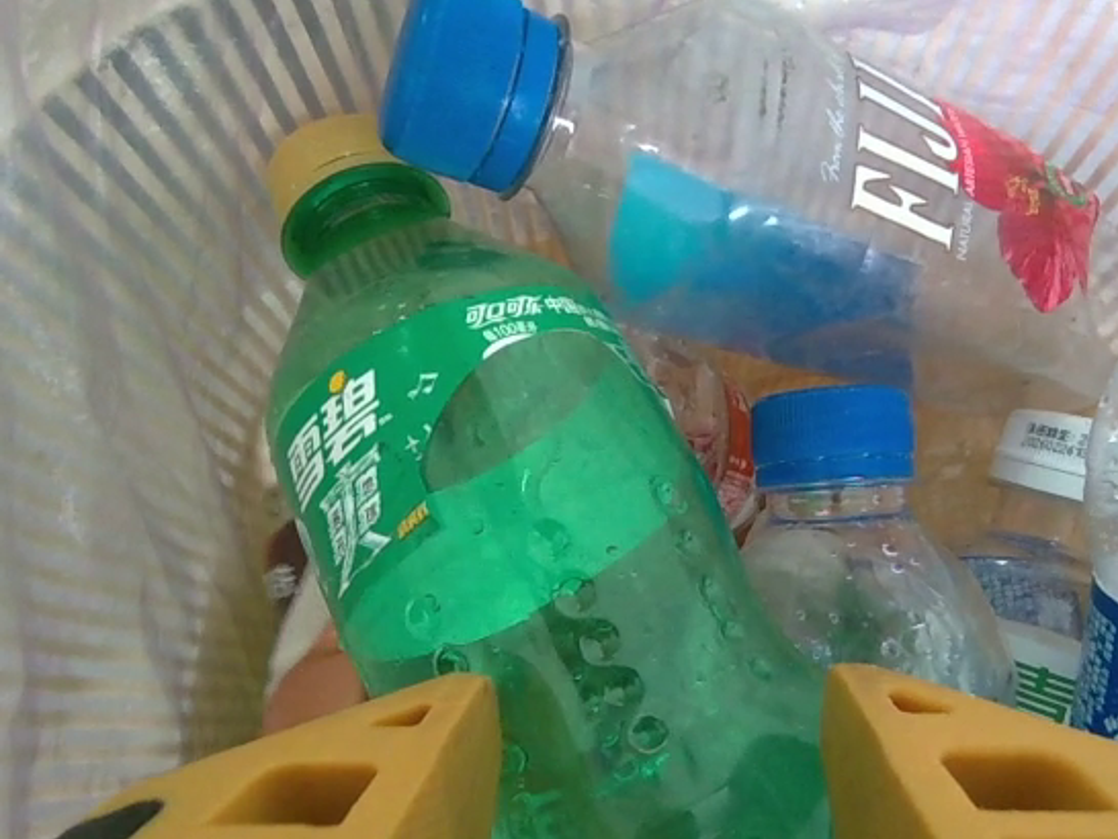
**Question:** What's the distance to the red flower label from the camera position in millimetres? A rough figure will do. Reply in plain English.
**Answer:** Its depth is about 156 millimetres.

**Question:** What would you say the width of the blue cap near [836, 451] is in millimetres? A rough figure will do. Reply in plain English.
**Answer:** My estimate is 18 millimetres.

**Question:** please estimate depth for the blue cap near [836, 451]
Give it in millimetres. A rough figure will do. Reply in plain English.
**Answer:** I'd estimate 149 millimetres.

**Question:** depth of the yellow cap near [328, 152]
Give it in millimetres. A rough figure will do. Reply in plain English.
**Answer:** Estimated at 138 millimetres.

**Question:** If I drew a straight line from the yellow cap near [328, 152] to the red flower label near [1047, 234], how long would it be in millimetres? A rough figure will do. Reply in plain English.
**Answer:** Approximately 135 millimetres.

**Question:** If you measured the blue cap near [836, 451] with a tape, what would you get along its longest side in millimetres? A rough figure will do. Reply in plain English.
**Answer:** 31 millimetres or so.

